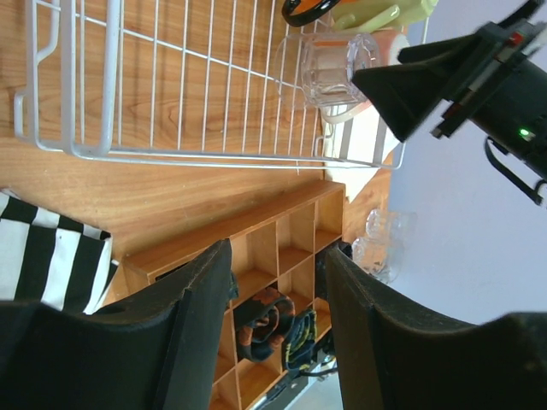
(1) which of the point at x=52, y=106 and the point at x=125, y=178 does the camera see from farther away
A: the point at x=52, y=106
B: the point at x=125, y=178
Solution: B
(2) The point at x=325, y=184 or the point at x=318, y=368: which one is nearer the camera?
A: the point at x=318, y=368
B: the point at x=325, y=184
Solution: B
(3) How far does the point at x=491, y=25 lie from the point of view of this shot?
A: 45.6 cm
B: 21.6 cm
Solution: B
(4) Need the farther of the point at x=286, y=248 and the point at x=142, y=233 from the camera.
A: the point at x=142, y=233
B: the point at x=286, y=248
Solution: B
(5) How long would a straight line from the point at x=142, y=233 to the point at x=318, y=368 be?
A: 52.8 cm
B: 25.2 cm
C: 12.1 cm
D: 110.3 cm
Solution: A
